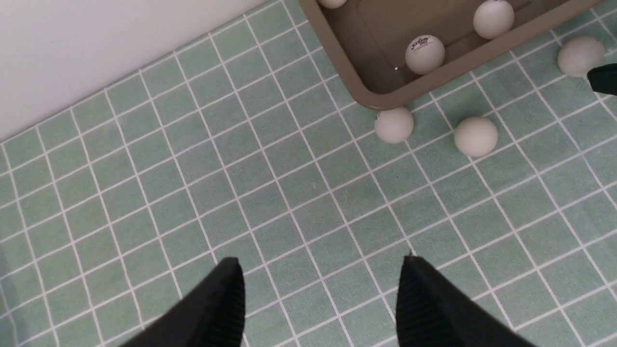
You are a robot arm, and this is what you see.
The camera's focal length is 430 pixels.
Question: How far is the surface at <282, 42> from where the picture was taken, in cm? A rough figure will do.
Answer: It's roughly 51 centimeters from the lens.

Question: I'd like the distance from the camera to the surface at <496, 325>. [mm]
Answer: 81 millimeters from the camera.

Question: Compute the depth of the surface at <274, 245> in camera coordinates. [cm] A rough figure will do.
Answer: It's about 46 centimeters away.

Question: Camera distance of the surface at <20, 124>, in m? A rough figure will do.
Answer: 0.54 meters from the camera.

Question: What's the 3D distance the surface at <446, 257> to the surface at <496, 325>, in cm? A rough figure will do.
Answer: About 37 centimeters, straight-line.

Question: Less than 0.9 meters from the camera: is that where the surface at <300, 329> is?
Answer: yes

